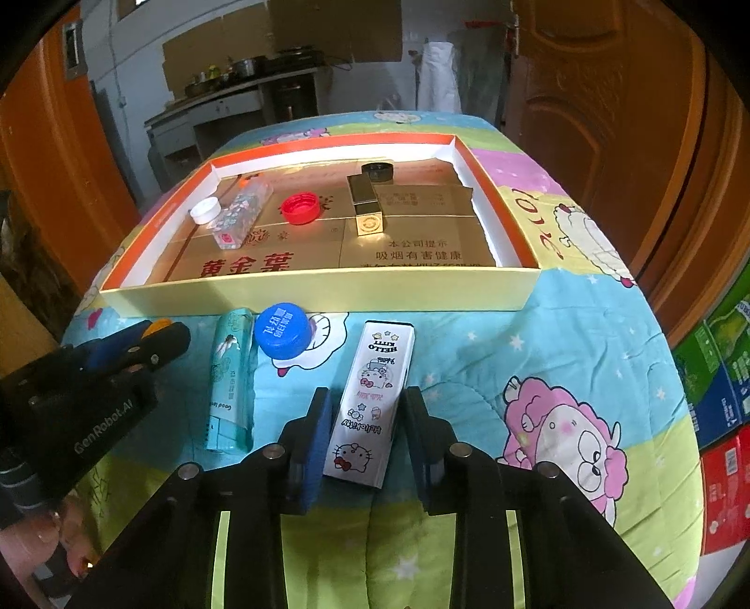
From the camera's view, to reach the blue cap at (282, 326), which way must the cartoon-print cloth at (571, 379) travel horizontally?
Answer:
Left
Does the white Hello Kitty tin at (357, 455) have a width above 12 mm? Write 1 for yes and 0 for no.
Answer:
1
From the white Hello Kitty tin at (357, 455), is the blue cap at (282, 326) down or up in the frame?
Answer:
Up
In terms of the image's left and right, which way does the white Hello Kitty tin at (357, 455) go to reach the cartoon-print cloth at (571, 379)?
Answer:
Right
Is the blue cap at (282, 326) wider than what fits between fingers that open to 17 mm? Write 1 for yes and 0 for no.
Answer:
1
